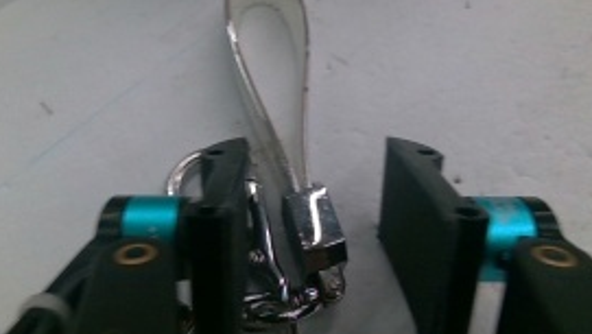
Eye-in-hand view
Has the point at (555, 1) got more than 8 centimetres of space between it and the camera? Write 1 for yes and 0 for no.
1
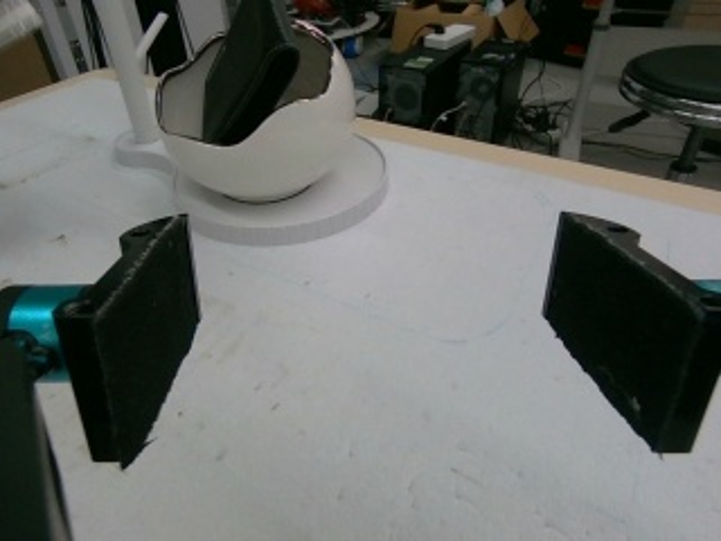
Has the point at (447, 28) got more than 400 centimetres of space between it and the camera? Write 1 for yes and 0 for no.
0
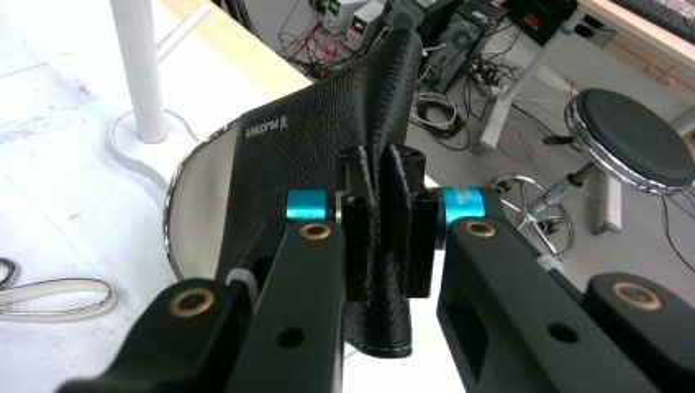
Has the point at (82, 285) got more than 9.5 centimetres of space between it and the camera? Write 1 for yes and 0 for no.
1
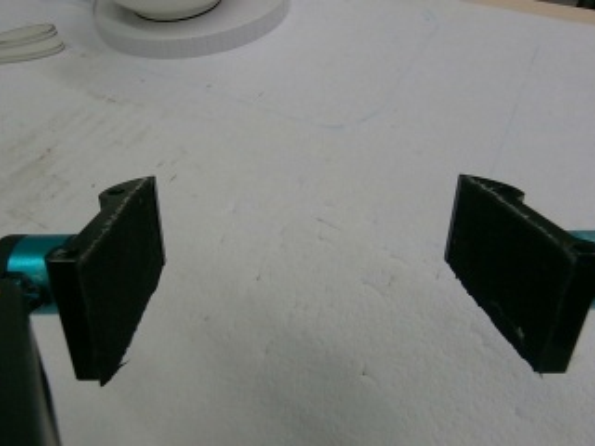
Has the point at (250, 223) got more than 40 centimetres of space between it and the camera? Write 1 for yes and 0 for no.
0
